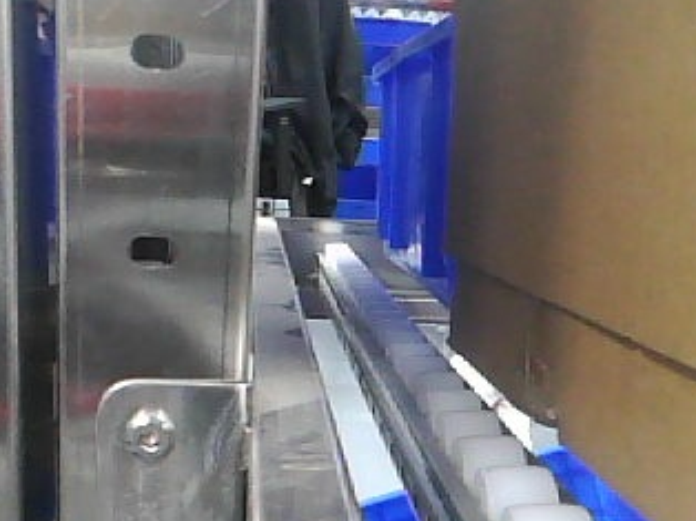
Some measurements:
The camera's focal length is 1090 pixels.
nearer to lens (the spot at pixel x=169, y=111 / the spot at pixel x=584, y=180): the spot at pixel x=169, y=111
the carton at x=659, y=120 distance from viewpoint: 30.2 centimetres
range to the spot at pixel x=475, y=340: 53.1 centimetres
